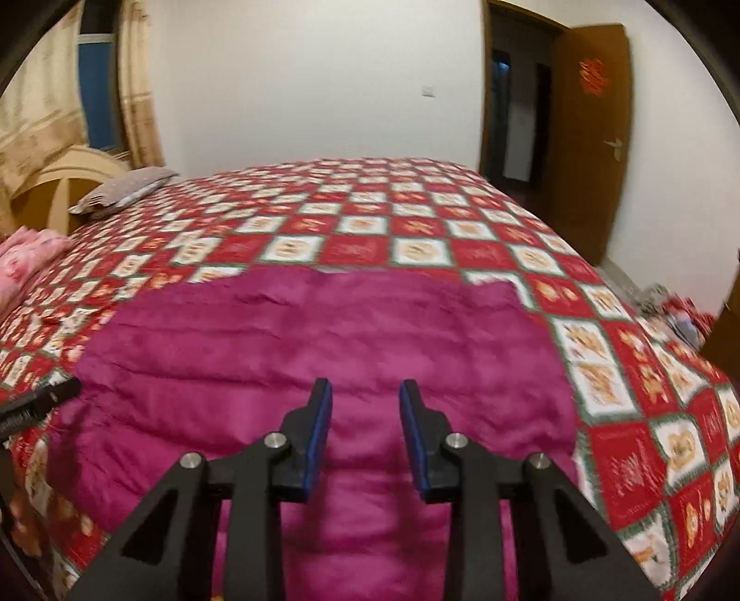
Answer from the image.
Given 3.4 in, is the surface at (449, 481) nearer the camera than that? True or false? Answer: true
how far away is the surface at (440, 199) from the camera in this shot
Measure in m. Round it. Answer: 0.59 m
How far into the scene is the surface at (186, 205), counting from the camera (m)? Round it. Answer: 0.69 m
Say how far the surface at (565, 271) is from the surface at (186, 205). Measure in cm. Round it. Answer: 95 cm
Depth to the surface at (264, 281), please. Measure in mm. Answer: 288 mm
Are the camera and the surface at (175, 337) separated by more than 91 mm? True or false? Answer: true
